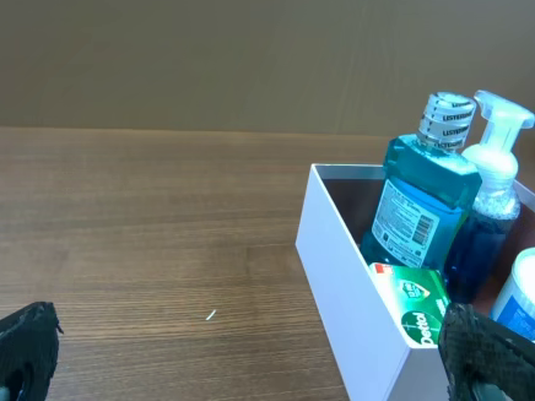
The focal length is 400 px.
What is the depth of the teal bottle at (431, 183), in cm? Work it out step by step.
Physical size ~ 7.0 cm
Edge pixels: (384, 170), (475, 196)
Size in the image = sqrt((475 - 384)**2 + (196 - 170)**2) = 95 px
Depth = focal length * physical size / size in the image = 400 * 7.0 / 95 = 29.5 cm
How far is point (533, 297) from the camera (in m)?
0.251
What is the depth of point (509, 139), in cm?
30.3
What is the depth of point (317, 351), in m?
0.296
